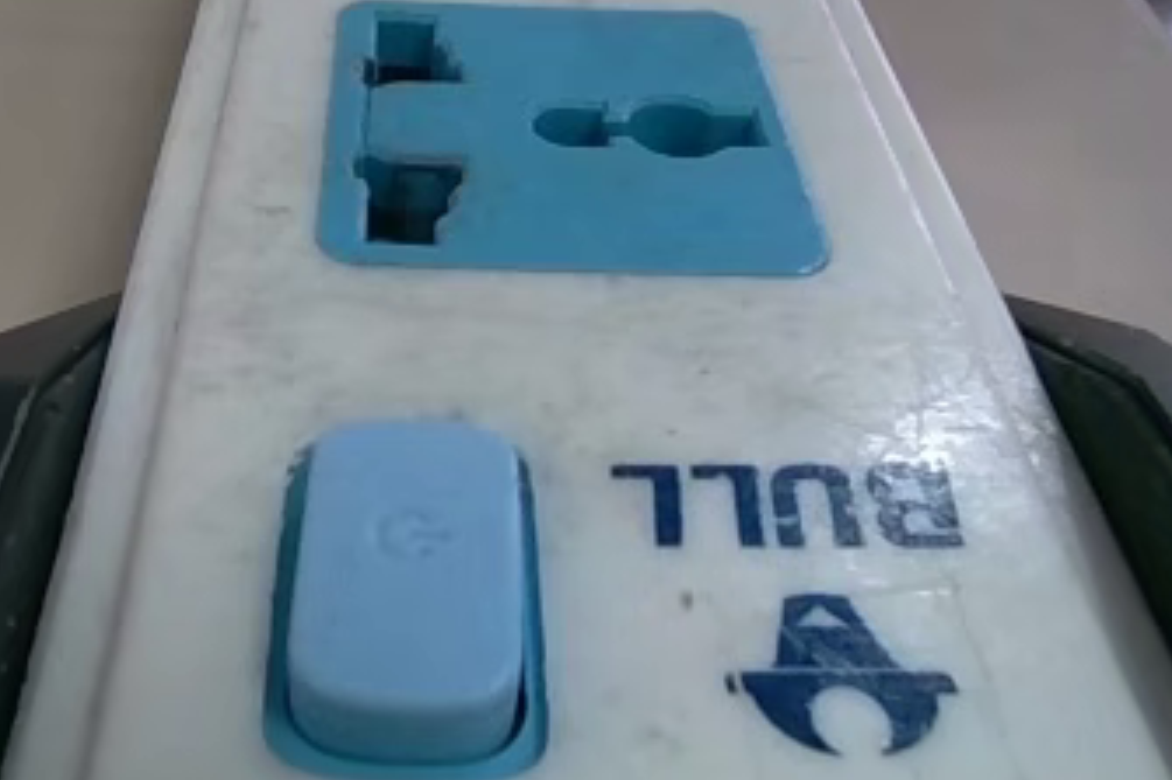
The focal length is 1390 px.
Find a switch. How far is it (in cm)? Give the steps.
Pixel: (411, 592)
Edges: (405, 421), (405, 764)
Apparent size = 764 - 421 = 343 px
Physical size ≈ 1.7 cm
Distance = focal length × physical size / apparent size = 1390 × 1.7 / 343 = 6.9 cm
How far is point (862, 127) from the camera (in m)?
0.10
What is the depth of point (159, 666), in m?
0.07
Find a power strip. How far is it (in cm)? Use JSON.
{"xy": [596, 645], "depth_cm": 6.7}
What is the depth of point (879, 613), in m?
0.07
